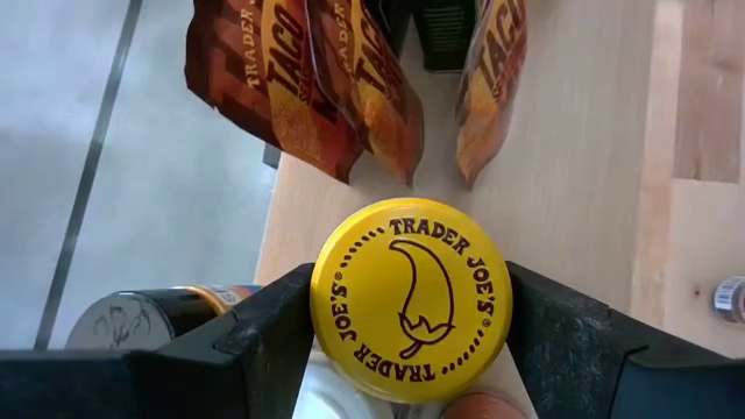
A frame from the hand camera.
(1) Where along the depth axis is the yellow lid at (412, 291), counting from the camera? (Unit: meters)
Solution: approx. 0.084 m
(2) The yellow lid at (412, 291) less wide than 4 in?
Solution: yes
